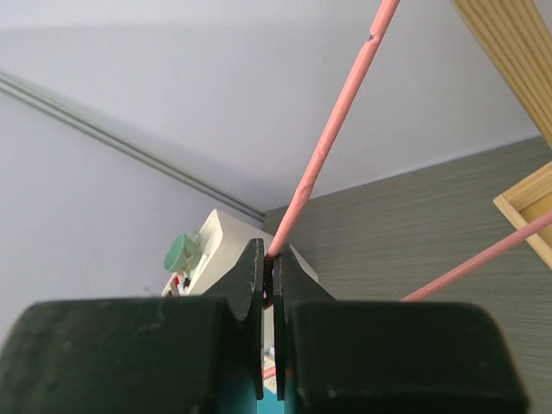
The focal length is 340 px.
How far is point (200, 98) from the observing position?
68.7cm

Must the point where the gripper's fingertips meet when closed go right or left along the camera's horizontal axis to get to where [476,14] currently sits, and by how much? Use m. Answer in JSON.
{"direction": "right", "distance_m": 0.178}

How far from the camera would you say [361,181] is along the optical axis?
838 millimetres

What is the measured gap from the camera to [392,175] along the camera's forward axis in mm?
780

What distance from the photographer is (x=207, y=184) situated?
1.033m

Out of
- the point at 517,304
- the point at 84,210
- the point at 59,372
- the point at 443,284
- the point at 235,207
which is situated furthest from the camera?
the point at 235,207

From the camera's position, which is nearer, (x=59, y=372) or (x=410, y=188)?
(x=59, y=372)

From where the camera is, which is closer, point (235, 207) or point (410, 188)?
point (410, 188)

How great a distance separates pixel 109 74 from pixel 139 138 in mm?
222

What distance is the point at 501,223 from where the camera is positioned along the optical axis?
0.550m

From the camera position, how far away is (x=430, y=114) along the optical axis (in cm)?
59.2

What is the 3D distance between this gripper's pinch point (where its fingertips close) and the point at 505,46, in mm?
320

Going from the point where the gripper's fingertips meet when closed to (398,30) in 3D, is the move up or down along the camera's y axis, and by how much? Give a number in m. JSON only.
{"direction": "up", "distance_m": 0.264}

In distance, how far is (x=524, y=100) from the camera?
1.196 ft

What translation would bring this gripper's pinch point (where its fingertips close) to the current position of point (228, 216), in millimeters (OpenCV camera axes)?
(-116, 7, 671)

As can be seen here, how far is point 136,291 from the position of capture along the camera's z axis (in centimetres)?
86.8

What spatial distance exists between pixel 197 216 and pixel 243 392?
3.223 ft

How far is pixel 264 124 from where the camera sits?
71.8cm

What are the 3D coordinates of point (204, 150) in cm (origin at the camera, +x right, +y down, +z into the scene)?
(-18.5, -14.4, 86.4)

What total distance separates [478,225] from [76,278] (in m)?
0.859

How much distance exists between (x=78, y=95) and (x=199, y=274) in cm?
50.0

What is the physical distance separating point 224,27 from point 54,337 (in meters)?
0.576

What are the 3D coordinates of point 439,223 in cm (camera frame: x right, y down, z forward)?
(30.7, 3.2, 63.5)

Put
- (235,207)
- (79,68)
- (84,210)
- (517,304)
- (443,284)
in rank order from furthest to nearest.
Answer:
(235,207)
(84,210)
(79,68)
(443,284)
(517,304)

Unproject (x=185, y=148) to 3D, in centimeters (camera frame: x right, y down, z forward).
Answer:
(-24.1, -15.1, 88.1)

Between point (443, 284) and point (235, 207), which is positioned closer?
point (443, 284)

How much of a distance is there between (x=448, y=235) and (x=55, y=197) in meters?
0.861
